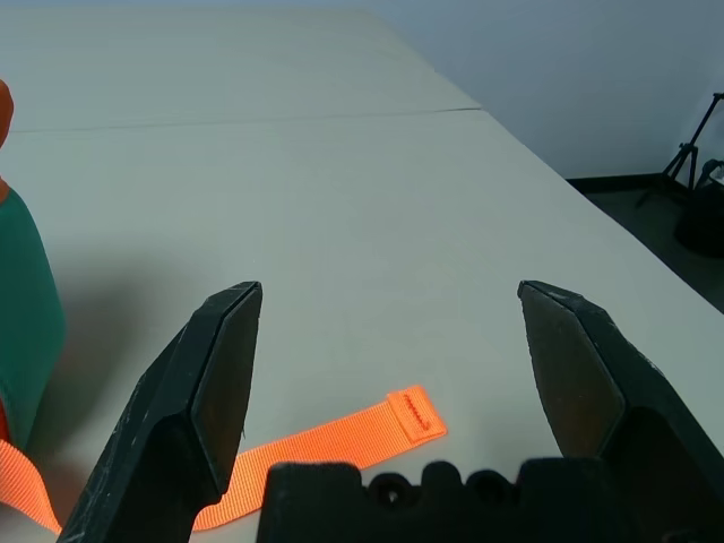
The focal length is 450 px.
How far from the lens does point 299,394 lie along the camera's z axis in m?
0.208

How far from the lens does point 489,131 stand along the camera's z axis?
475mm

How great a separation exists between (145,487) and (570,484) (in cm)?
6.6

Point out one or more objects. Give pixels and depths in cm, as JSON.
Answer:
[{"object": "dark tripod", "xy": [690, 170], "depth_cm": 194.0}]

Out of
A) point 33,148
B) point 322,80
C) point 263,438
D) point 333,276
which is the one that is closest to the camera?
point 263,438

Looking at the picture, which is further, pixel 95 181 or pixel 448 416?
pixel 95 181

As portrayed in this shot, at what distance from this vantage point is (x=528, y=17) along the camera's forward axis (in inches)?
57.07

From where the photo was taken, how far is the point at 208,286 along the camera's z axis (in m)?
0.265

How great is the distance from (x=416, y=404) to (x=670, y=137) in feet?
7.420

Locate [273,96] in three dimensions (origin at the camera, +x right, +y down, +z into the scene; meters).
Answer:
(-0.098, -0.208, 0.533)

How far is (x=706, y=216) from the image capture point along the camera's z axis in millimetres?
1663

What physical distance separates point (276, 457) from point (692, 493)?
0.498 feet

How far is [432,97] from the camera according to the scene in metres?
0.556

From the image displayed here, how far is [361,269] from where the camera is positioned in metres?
0.283

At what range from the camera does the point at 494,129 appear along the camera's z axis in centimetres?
48.2

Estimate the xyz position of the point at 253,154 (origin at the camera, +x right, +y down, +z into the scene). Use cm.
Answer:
(-9.2, -10.6, 40.8)

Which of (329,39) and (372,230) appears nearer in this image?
(372,230)

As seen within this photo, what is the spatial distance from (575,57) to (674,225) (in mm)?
832
